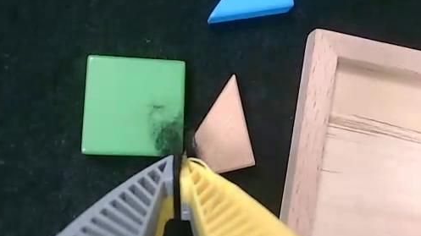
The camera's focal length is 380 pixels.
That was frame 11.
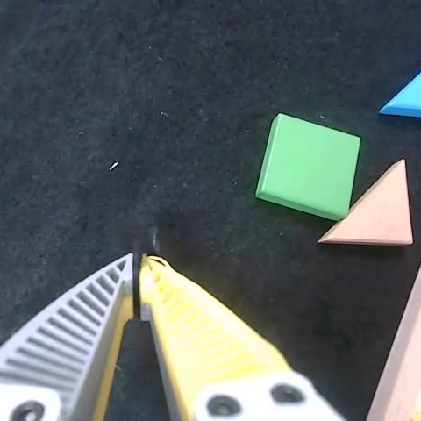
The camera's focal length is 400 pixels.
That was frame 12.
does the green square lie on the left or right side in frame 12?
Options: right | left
right
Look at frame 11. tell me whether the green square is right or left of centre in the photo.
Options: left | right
left
